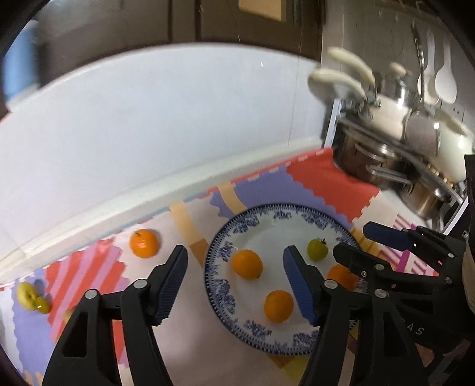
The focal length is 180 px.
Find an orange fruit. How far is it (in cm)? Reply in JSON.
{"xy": [247, 264], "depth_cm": 19.4}
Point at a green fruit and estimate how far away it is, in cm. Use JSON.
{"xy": [317, 248], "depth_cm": 21.1}
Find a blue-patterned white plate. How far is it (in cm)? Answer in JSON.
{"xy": [267, 218], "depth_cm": 26.9}
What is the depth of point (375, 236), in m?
0.145
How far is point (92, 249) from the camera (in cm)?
21.2
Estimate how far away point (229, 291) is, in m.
0.187
